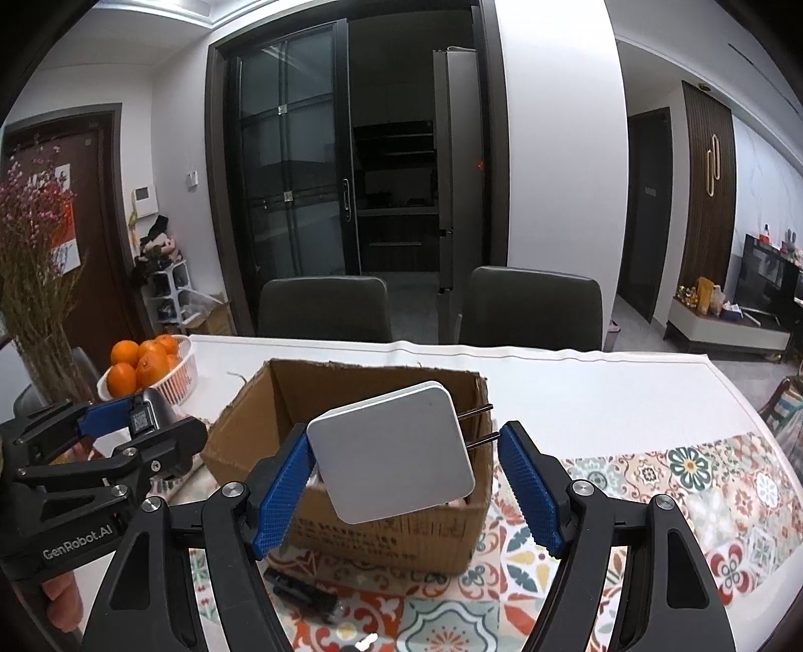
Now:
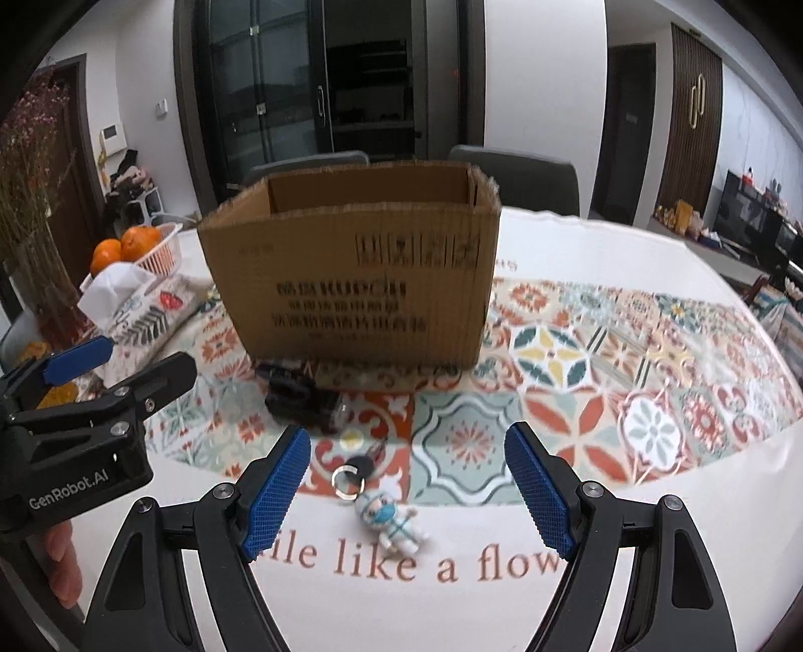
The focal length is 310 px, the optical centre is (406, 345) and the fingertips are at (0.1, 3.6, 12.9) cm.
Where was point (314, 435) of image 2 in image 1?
[315, 622]
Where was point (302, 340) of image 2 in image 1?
[305, 541]
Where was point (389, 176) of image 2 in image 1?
[395, 377]
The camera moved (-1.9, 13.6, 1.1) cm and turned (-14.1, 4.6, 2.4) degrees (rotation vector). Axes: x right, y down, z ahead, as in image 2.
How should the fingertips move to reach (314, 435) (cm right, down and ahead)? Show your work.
Same point in image 1: (315, 622)
Lens distortion: too large to triangulate
Estimated depth ≈ 23.2 cm
Right of the camera ≈ -7.3 cm
Down from the camera ≈ 7.1 cm
Offset = (right, down, depth) − fingertips = (-7.3, 7.1, 23.2) − (0.1, 3.6, 12.9) = (-7.4, 3.5, 10.3) cm
Would closing now pinch that exact spot? no
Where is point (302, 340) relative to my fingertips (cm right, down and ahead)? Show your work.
Same point in image 1: (305, 541)
Lens distortion: too large to triangulate
Estimated depth ≈ 26.9 cm
Right of the camera ≈ -9.4 cm
Down from the camera ≈ -0.4 cm
Offset = (right, down, depth) − fingertips = (-9.4, -0.4, 26.9) − (0.1, 3.6, 12.9) = (-9.5, -4.0, 14.0) cm
Would closing now pinch that exact spot? no
